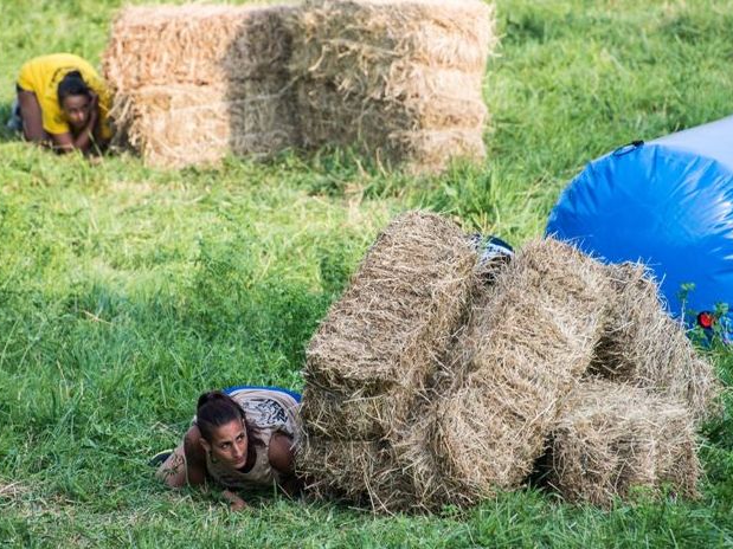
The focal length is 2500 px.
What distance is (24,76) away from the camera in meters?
25.3

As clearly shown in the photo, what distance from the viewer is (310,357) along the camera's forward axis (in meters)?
11.3

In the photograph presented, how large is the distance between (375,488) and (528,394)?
84 centimetres

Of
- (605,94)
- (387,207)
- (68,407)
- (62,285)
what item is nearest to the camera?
(68,407)

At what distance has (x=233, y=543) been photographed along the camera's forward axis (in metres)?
10.7

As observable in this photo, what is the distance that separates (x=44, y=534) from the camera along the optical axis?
11.2 meters

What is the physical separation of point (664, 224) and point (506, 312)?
13.2 ft

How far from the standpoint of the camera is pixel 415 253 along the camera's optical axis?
1234 centimetres

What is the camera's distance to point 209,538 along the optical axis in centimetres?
1074

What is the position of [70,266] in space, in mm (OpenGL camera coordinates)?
(-2202, 57, -18583)

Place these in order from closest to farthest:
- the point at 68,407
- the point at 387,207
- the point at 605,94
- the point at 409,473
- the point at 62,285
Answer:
the point at 409,473 → the point at 68,407 → the point at 62,285 → the point at 387,207 → the point at 605,94

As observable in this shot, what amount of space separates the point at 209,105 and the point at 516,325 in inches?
527

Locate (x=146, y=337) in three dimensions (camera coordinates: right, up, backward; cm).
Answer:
(-141, -40, -1596)

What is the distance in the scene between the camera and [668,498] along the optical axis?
1120cm

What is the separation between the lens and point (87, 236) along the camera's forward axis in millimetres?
19911

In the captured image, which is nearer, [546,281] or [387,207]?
[546,281]

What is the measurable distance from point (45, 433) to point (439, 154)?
9817 mm

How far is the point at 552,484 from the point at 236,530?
1536 mm

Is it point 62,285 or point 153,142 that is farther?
point 153,142

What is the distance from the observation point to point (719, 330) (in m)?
15.2

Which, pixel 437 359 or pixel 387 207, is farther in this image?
pixel 387 207

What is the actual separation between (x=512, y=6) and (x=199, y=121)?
6.74 m

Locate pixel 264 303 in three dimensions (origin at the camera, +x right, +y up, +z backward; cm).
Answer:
(-68, -19, -1660)
